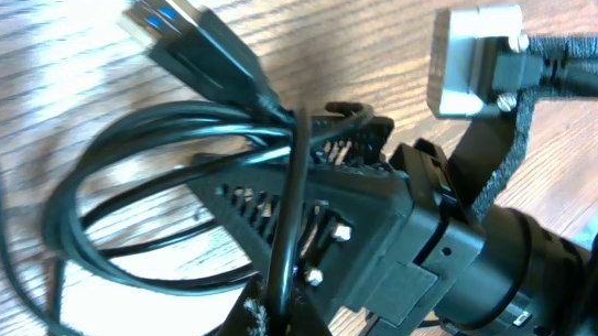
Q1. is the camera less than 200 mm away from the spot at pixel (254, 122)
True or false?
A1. True

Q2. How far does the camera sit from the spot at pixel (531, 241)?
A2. 15.0 cm

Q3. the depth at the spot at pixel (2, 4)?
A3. 12.9 cm

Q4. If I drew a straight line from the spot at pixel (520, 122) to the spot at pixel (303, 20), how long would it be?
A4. 13.5 cm

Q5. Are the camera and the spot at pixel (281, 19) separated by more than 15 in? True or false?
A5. False

